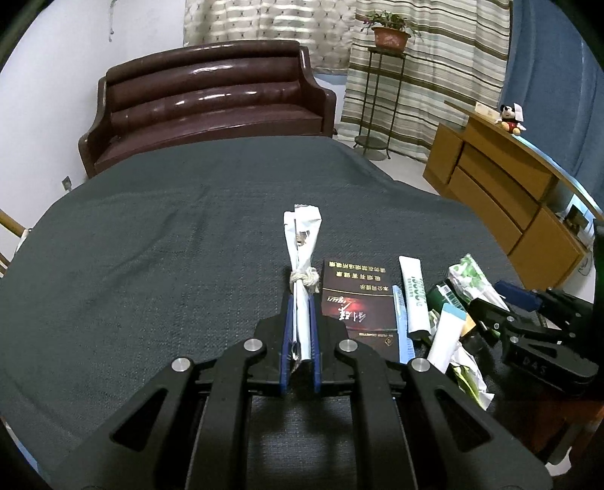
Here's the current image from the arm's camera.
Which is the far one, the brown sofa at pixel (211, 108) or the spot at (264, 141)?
I'd go with the brown sofa at pixel (211, 108).
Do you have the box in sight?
yes
